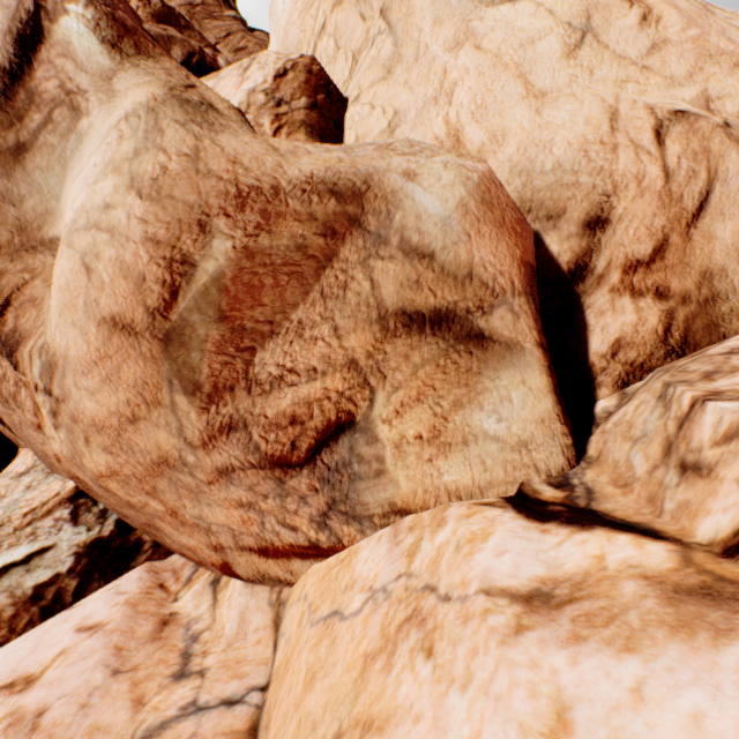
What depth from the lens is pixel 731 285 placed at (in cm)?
590

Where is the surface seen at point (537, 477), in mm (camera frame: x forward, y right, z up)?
(4625, 2103, -1351)

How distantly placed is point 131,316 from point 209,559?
4004mm

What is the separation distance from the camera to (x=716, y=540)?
2523mm

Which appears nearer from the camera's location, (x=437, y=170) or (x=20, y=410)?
(x=437, y=170)

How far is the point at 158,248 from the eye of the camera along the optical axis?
450 centimetres

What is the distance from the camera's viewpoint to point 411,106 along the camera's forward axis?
7.43m

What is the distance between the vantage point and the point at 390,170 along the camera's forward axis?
5.02m

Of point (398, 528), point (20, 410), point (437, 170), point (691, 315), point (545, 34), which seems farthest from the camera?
point (545, 34)

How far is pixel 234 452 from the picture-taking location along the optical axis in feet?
15.3

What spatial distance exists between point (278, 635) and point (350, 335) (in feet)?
13.7

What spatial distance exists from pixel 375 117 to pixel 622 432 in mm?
7771

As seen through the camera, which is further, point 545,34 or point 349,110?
point 349,110

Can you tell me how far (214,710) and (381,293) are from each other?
5.31 meters

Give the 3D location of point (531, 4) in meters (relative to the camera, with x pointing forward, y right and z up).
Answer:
(7.48, 3.29, 7.40)

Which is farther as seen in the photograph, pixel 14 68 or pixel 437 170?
pixel 14 68

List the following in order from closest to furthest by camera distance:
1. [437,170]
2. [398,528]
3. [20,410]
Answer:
[398,528] → [437,170] → [20,410]

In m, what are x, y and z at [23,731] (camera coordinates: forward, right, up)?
(4.27, -3.99, -4.18)

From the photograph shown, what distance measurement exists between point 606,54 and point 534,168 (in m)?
3.30

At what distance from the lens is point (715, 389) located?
364cm

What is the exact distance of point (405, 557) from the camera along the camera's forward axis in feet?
13.2

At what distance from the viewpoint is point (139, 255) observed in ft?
14.8

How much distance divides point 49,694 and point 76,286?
204 inches
